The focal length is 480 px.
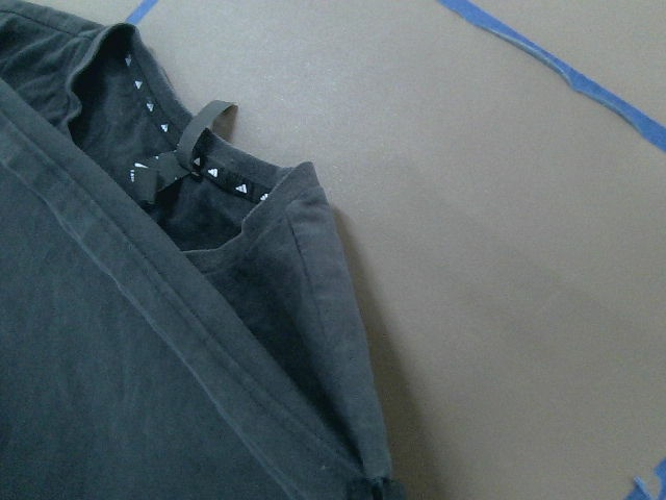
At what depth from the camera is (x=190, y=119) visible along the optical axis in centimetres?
28.5

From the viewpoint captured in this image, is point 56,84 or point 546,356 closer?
point 546,356

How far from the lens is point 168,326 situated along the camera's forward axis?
22.3 cm

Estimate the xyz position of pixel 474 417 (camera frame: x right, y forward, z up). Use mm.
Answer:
(65, 222, -78)

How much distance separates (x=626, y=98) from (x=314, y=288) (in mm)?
180

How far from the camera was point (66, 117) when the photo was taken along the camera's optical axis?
0.298 m

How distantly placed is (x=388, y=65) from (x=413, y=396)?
0.594 ft

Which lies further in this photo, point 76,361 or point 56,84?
point 56,84

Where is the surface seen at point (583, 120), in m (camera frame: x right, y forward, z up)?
(0.125, 0.241, 0.064)

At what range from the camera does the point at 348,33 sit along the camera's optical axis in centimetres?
28.6

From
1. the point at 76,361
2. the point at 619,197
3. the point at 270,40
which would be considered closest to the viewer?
the point at 619,197

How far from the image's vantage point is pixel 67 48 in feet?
1.028

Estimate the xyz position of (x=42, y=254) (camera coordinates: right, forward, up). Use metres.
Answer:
(-0.165, 0.271, -0.004)

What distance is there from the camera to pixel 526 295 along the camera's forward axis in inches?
9.01

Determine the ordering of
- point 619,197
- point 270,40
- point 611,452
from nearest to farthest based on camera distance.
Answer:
1. point 611,452
2. point 619,197
3. point 270,40

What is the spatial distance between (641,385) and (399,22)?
0.225 metres

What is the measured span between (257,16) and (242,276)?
172 mm

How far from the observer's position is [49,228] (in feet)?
0.894

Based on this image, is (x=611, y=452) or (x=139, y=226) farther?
(x=139, y=226)

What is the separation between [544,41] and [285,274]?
18.3 centimetres

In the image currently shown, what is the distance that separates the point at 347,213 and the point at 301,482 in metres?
0.134

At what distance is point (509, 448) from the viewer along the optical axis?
216 mm

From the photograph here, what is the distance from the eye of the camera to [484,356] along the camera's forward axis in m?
0.227
